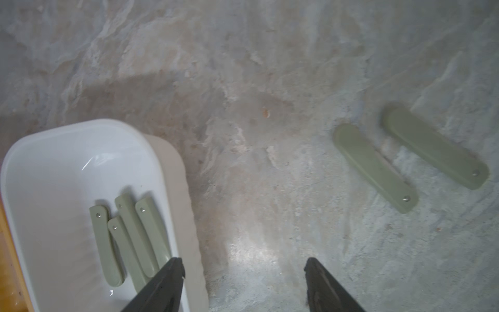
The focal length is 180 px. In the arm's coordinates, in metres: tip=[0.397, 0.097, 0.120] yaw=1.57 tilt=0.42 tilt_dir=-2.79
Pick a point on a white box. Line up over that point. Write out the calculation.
White box: at (67, 151)
Going straight down, the gripper lands at: (257, 205)
Gap right in the picture ≈ -0.202 m
Gap up in the picture ≈ 0.056 m
Picture right, in the arm's axes = (cos(yaw), sin(yaw)) = (cos(1.57), sin(1.57)) = (0.001, 1.000)
Picture up, in the arm's axes = (-sin(yaw), cos(yaw)) = (-1.000, 0.001)
Move = gap right × picture right + gap up × picture up = -0.202 × (0.001, 1.000) + 0.056 × (-1.000, 0.001) = (-0.056, -0.202) m
Target = tip + move = (0.397, 0.097) + (-0.056, -0.202) = (0.341, -0.105) m
Distance to move = √((-0.056)² + (-0.202)²) = 0.210 m
Already lined up (within 0.02 m)? 0.210 ≥ 0.02, so no
